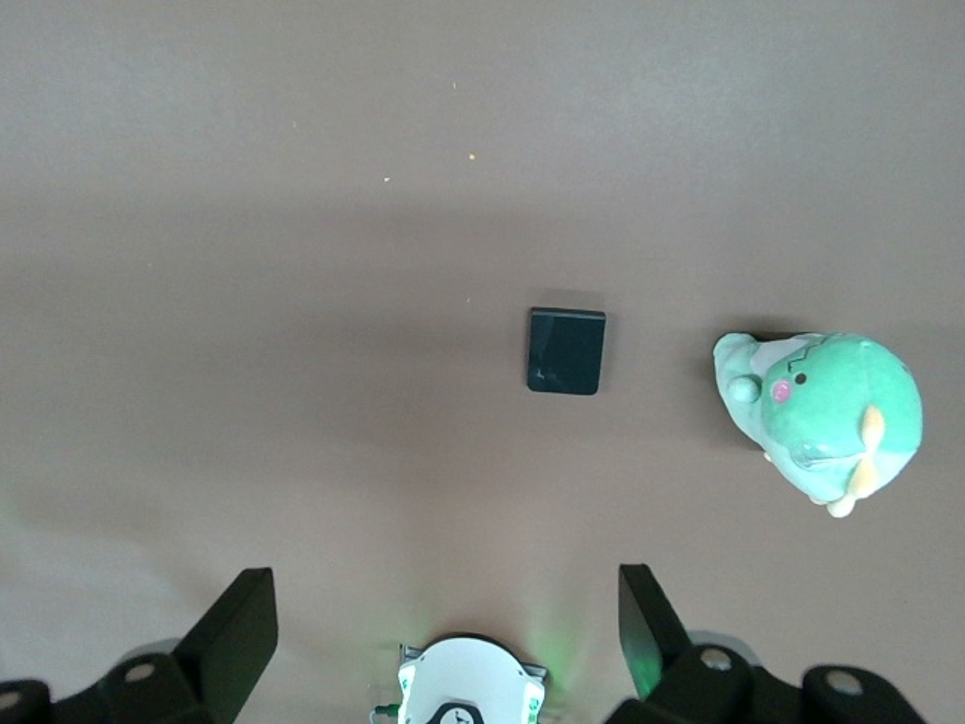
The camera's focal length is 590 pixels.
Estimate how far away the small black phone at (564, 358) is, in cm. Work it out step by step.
True size ≈ 8.5 cm
Edge pixels: (562, 392), (568, 309)
Size in pixels = sqrt((568 - 562)^2 + (392 - 309)^2) = 83 px
Distance from the camera = focal length * true size / size in pixels = 590 * 8.5 / 83 = 60.4 cm
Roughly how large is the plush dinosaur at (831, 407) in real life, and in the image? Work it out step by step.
True size ≈ 14.3 cm
Edge pixels: (765, 341), (898, 473)
Size in pixels = sqrt((898 - 765)^2 + (473 - 341)^2) = 187 px
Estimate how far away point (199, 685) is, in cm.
11.2
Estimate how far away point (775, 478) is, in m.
0.602
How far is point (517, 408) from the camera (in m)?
0.613
